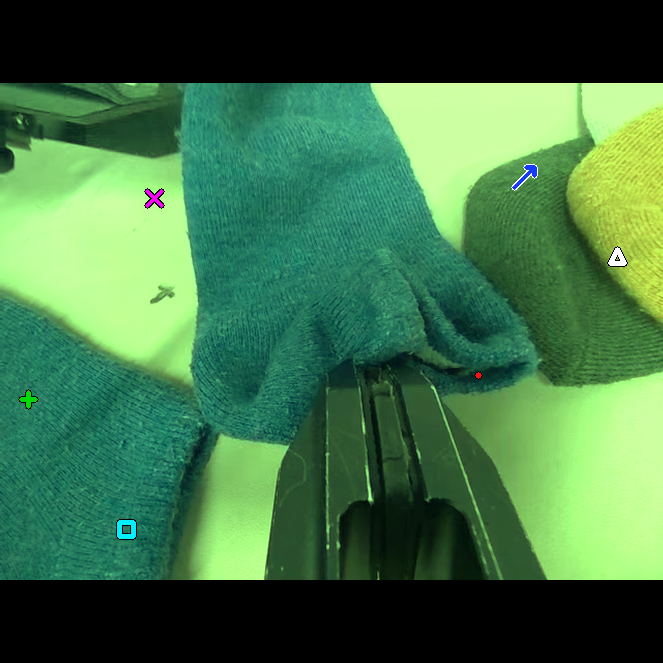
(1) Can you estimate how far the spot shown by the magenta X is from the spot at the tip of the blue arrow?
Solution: approx. 13.7cm
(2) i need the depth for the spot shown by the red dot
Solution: approx. 9.4cm
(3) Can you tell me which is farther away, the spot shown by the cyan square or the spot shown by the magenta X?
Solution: the spot shown by the magenta X
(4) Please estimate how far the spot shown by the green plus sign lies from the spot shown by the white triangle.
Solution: approx. 17.1cm
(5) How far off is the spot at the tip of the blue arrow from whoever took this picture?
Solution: approx. 12.7cm
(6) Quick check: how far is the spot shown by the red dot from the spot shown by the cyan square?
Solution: approx. 9.2cm
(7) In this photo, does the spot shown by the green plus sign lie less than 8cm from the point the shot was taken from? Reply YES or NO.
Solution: NO
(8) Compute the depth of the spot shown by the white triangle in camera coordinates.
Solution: approx. 10.3cm
